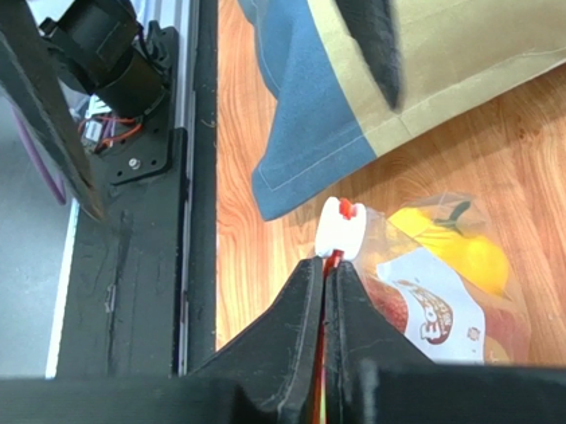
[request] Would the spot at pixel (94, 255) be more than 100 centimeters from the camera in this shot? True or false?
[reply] False
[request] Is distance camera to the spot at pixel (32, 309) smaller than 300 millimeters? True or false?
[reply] False
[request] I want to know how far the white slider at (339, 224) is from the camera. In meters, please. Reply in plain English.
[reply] The camera is separated from the white slider at (339, 224) by 0.145 meters.
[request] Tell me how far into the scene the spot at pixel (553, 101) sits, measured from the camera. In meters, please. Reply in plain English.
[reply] The distance between the lens and the spot at pixel (553, 101) is 0.439 meters.
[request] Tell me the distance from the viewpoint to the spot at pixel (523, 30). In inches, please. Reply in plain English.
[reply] The z-distance from the camera to the spot at pixel (523, 30) is 15.1 inches.
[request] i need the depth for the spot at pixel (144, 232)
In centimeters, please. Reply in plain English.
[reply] The range from the camera to the spot at pixel (144, 232) is 55.2 centimeters.
